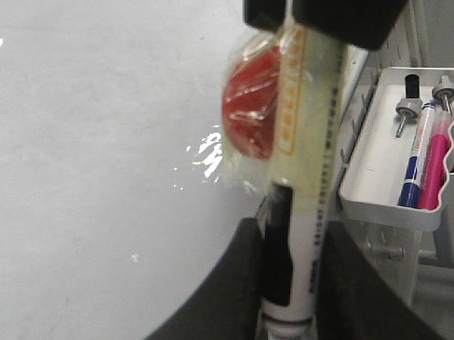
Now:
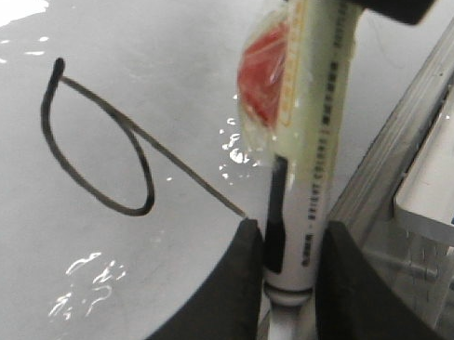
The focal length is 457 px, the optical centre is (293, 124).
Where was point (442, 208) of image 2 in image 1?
[387, 191]
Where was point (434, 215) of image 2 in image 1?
[380, 200]
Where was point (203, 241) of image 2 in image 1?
[115, 282]
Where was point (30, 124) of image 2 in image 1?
out of view
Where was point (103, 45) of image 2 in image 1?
out of view
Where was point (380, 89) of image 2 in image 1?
hidden
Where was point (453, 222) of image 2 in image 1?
[399, 203]
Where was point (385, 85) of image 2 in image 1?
hidden
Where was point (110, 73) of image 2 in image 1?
out of view
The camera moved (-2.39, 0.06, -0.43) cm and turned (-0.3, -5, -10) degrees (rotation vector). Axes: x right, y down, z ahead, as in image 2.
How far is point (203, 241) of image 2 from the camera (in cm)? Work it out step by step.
Match in image 1: (115, 282)
Lens distortion: small
Without the rotation = (115, 282) rotated by (0.3, 5, 10) degrees = (136, 246)
Disparity in x = 136 - 203 = -67 px
Pixels from centre = 136 - 293 = -157 px
Depth = (focal length * move right - pixels from centre * move ahead) / disparity = (457 * (-2.39) - (-157) * (-0.43)) / (-67) = (-1092.23 - 67.51) / (-67) = -1159.74 / (-67) = 17.3 cm
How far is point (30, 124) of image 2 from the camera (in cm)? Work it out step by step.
Match in image 1: out of view, so can't triangulate
Depth ≈ 16.3 cm
